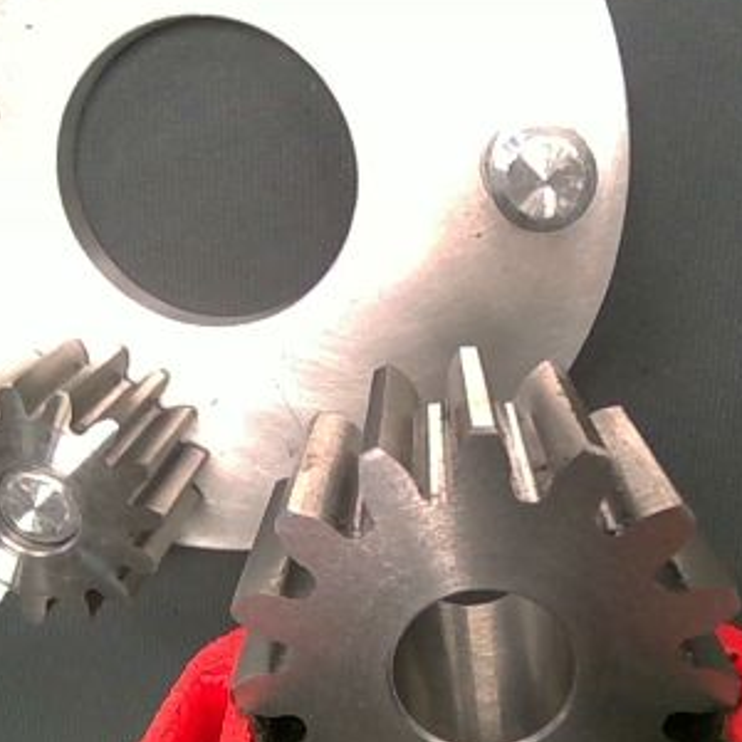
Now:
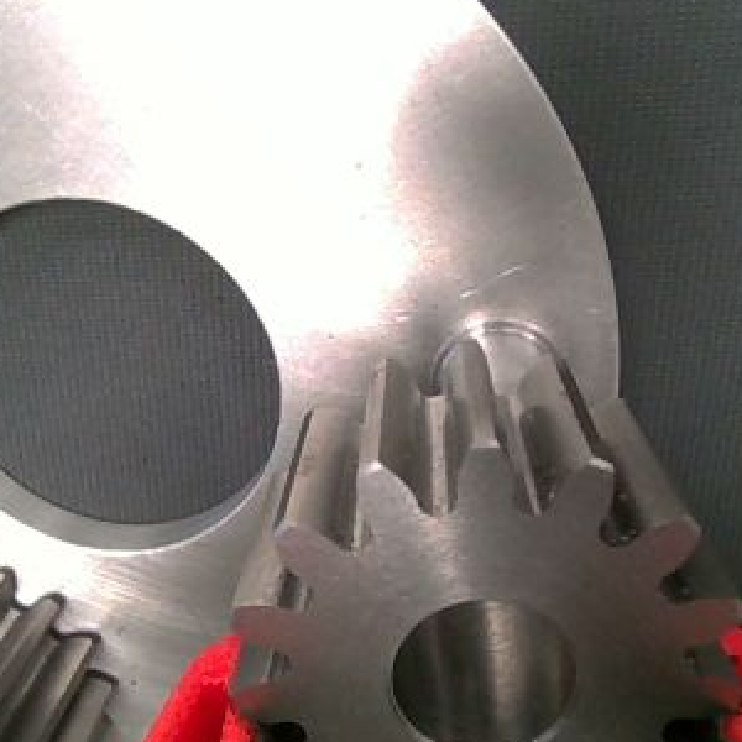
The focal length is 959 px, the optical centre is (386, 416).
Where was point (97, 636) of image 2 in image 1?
[194, 410]
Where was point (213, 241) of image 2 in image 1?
[311, 50]
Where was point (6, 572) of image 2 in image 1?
[121, 349]
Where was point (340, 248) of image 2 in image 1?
[412, 54]
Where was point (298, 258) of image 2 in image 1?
[378, 63]
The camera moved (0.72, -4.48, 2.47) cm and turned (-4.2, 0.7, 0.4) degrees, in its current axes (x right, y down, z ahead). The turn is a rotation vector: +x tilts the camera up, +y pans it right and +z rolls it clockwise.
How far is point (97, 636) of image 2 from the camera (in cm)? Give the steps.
In image 1: (194, 410)
Lens distortion: small
With the camera's turn undone = (194, 410) rotated by (4.2, -0.7, -0.4) degrees = (181, 341)
Disparity in y = 341 - 636 = -295 px
Pixels from centre = 341 - 416 = -75 px
Depth = (focal length · move down - pixels from centre · move ahead) / disparity = (959 · (-4.48) - (-75) · 2.47) / (-295) = (-4296.32 - (-185.25)) / (-295) = -4111.07 / (-295) = 13.9 cm
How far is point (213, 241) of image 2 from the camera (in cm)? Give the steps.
In image 1: (311, 50)
Lens distortion: small
With the camera's turn undone = (311, 50) rotated by (4.2, -0.7, -0.4) degrees = (294, -33)
Disparity in y = -33 - 241 = -274 px
Pixels from centre = -33 - 416 = -449 px
Depth = (focal length · move down - pixels from centre · move ahead) / disparity = (959 · (-4.48) - (-449) · 2.47) / (-274) = (-4296.32 - (-1109.03)) / (-274) = -3187.29 / (-274) = 11.6 cm
